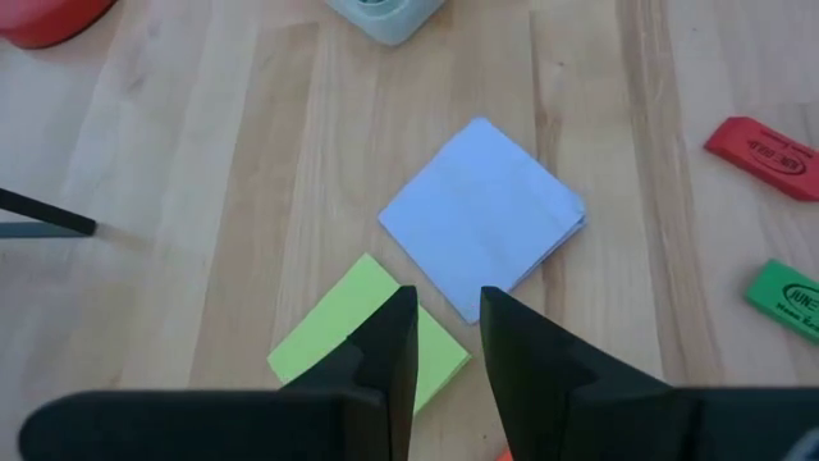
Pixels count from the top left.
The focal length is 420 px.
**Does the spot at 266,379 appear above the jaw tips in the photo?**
No.

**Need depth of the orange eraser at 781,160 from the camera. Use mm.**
181mm.

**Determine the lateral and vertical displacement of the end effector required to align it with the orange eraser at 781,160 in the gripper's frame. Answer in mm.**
Right by 152mm, then up by 24mm.

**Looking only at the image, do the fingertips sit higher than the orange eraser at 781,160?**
No.

